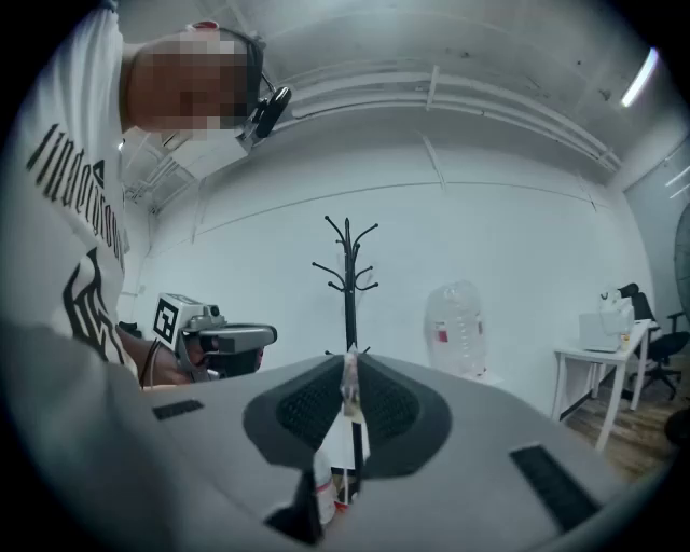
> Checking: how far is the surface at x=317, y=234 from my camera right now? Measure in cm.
113.7 cm
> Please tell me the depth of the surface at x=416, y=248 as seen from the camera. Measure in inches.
39.1 in
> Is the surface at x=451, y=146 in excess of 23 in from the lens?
yes
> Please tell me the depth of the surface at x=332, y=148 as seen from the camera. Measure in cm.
130.7 cm
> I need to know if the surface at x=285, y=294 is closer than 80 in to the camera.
yes
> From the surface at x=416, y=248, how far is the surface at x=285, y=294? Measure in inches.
36.9 in
